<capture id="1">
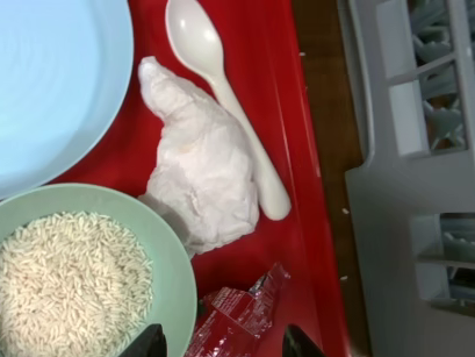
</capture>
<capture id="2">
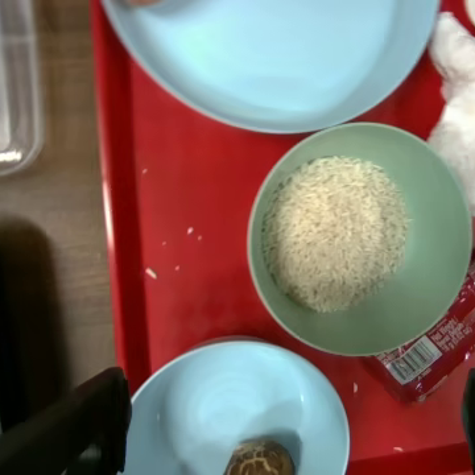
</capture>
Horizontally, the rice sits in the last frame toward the right.
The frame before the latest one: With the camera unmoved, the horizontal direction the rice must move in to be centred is right.
